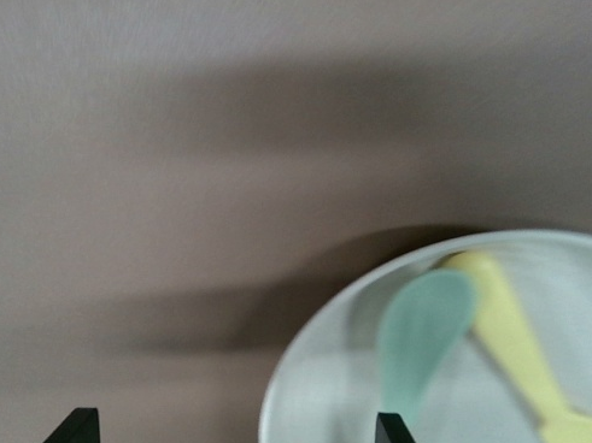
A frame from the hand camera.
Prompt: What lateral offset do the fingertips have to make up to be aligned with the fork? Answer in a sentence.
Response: Measured left/right from the fingertips, the fork sits 164 mm to the right.

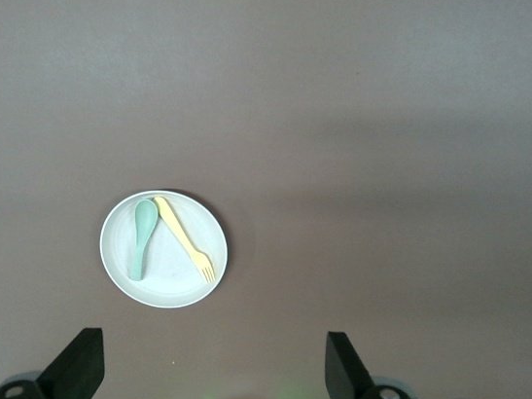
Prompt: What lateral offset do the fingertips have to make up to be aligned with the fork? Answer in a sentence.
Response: Measured left/right from the fingertips, the fork sits 52 mm to the left.

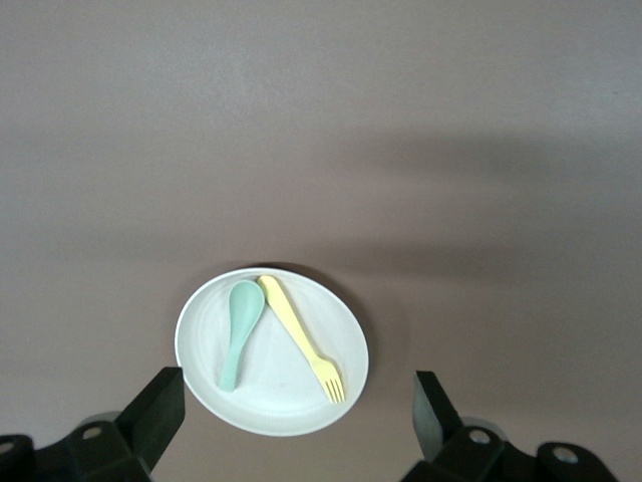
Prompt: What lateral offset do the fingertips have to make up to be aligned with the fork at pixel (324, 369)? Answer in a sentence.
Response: Measured left/right from the fingertips, the fork sits 10 mm to the right.

